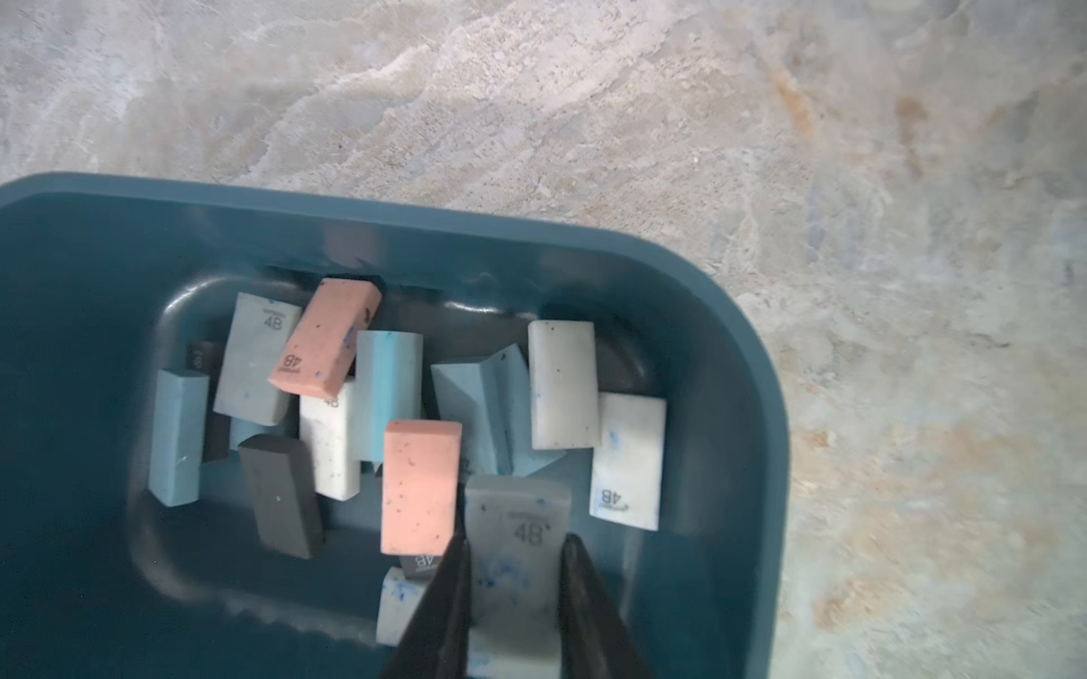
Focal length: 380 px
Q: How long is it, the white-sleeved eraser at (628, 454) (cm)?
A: 4
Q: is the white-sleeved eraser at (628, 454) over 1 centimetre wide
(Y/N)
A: Y
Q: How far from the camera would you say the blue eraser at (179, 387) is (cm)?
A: 14
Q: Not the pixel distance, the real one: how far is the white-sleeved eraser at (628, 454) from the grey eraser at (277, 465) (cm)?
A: 13
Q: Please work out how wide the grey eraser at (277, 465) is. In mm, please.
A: 25
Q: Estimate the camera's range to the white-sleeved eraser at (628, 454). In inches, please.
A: 6
